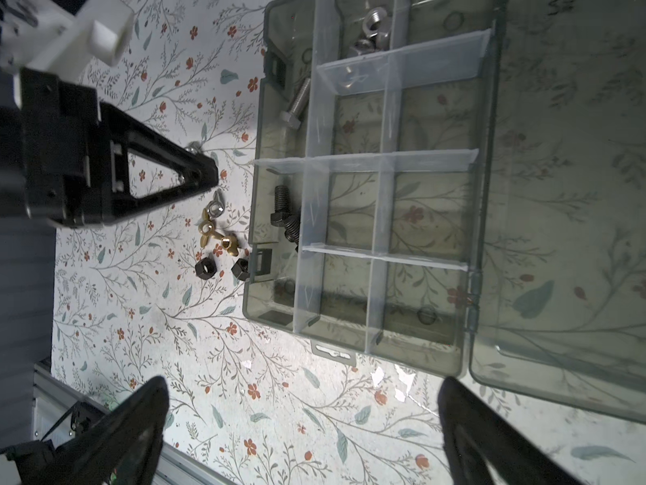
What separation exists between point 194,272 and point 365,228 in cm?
24.5

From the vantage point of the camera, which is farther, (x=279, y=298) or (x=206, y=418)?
(x=206, y=418)

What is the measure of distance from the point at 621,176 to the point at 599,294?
0.078 metres

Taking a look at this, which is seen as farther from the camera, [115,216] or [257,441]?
[257,441]

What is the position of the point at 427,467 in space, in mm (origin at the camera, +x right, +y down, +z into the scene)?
(91, 186, 252)

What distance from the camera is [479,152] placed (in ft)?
0.634

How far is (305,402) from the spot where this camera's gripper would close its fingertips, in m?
0.234

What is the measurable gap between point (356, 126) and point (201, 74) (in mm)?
246

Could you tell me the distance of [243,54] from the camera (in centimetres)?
33.4

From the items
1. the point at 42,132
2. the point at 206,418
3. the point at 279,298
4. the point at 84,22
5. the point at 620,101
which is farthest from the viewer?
the point at 206,418

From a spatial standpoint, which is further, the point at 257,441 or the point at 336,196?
the point at 257,441

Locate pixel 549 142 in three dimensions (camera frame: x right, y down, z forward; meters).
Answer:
(0.170, -0.071, 0.217)

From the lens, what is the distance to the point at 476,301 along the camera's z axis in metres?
0.198

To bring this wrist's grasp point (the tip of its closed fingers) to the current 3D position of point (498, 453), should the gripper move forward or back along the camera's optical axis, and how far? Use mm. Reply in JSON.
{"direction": "back", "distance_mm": 20}

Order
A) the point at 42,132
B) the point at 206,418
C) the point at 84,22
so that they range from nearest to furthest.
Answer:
the point at 42,132, the point at 84,22, the point at 206,418

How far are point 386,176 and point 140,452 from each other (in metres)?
0.212

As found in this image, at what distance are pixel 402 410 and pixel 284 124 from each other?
294mm

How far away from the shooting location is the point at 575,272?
21.2 cm

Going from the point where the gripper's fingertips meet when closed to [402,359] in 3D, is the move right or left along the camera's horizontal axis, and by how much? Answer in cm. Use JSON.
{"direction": "right", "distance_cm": 6.8}

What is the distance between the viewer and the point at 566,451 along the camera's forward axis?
0.215 meters

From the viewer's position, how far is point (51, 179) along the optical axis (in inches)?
4.72

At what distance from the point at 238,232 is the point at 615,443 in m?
0.364

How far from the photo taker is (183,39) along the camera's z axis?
377 mm

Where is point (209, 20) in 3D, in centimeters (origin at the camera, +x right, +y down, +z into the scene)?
(-15.6, -28.5, 35.7)

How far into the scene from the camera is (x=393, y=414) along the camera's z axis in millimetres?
263

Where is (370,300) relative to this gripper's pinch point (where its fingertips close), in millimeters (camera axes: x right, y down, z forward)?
(43, -7, 119)

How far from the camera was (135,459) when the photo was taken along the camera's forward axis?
71 millimetres
